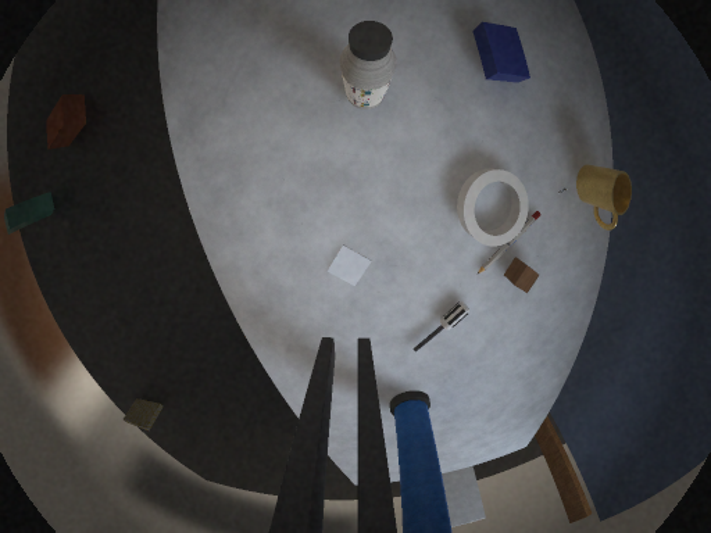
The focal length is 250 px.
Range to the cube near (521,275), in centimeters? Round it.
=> 32
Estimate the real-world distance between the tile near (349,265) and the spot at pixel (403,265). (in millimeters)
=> 78
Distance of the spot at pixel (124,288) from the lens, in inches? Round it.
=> 48
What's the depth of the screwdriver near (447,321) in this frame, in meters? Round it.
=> 0.37
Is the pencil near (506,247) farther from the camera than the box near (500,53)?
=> yes
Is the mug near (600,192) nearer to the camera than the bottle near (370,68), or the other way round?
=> bottle
